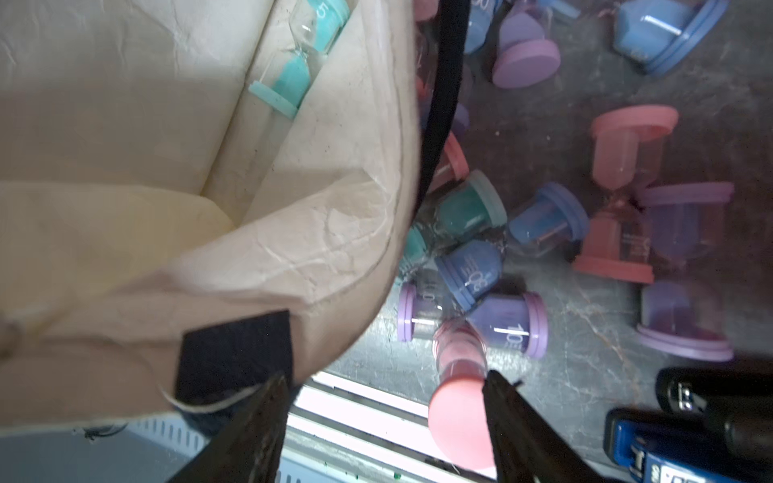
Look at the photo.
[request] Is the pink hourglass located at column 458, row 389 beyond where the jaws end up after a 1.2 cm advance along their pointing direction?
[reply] yes
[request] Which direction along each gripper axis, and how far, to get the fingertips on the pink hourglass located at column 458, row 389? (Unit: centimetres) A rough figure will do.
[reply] 4 cm right, 4 cm down, 3 cm forward
